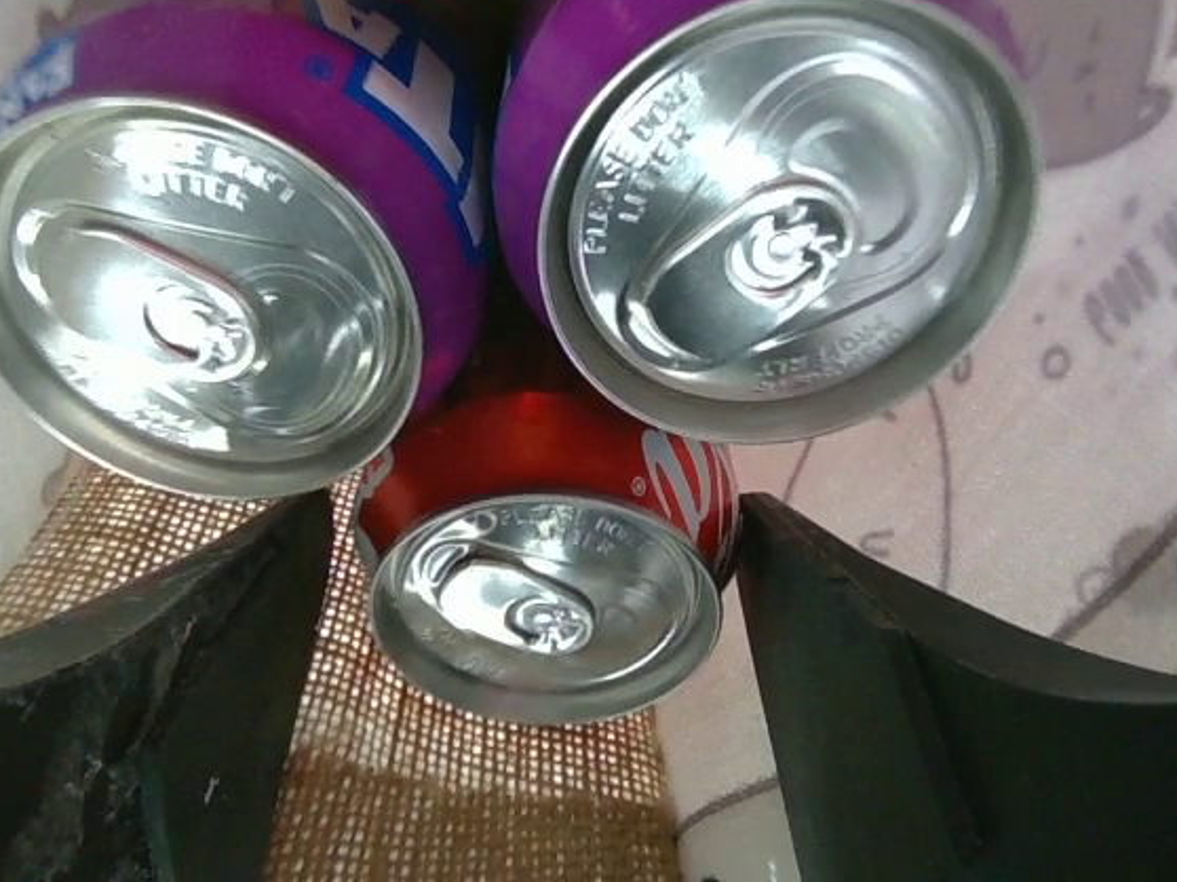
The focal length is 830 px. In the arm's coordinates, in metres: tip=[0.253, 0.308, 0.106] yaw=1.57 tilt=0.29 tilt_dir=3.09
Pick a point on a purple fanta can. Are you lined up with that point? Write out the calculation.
Purple fanta can: at (764, 180)
Spot straight below the gripper: (535, 494)
Error right in the picture ≈ 0.025 m
Error up in the picture ≈ 0.069 m
Picture right, in the arm's axes = (cos(yaw), sin(yaw)) = (cos(1.57), sin(1.57)) = (0.001, 1.000)
Picture up, in the arm's axes = (-sin(yaw), cos(yaw)) = (-1.000, 0.001)
Move = error right × picture right + error up × picture up = 0.025 × (0.001, 1.000) + 0.069 × (-1.000, 0.001) = (-0.069, 0.025) m
New position = tip + move = (0.253, 0.308) + (-0.069, 0.025) = (0.184, 0.333) m
Length of the move = √((-0.069)² + 0.025²) = 0.073 m
Lined up (within 0.02 m)? 0.073 ≥ 0.02, so no
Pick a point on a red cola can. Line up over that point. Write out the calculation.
Red cola can: at (545, 534)
Spot straight below the gripper: (535, 494)
Error right in the picture ≈ 0.002 m
Error up in the picture ≈ 0.016 m (measured parallel to the ground, though from here the point appears below the landing spot)
Picture right, in the arm's axes = (cos(yaw), sin(yaw)) = (cos(1.57), sin(1.57)) = (0.001, 1.000)
Picture up, in the arm's axes = (-sin(yaw), cos(yaw)) = (-1.000, 0.001)
Move = error right × picture right + error up × picture up = 0.002 × (0.001, 1.000) + 0.016 × (-1.000, 0.001) = (-0.016, 0.002) m
New position = tip + move = (0.253, 0.308) + (-0.016, 0.002) = (0.237, 0.310) m
Length of the move = √((-0.016)² + 0.002²) = 0.016 m
Already lined up (within 0.02 m)? 0.016 < 0.02, so yes
